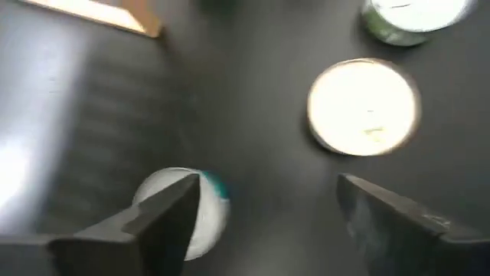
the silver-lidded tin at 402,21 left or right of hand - right
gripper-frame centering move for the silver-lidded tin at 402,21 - right: 134 millimeters, up: 81 millimeters
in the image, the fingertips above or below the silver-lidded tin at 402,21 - below
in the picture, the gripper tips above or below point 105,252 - above
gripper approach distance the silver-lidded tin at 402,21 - 157 millimeters
